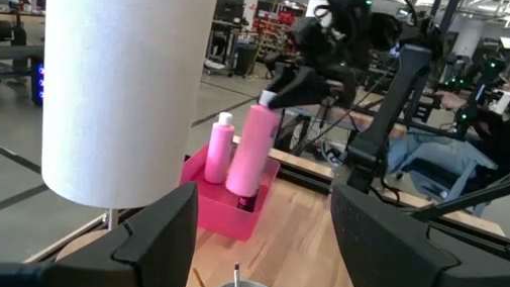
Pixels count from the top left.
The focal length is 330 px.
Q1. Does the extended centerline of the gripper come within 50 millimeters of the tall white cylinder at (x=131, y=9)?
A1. no

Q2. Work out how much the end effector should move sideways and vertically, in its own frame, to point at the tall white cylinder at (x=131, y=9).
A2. left: 3.8 inches, up: 2.8 inches

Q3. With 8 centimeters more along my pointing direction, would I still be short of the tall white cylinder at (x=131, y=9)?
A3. yes

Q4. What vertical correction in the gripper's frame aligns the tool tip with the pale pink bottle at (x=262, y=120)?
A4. down: 3.0 inches

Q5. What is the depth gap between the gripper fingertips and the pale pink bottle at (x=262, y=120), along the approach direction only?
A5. 15.2 inches

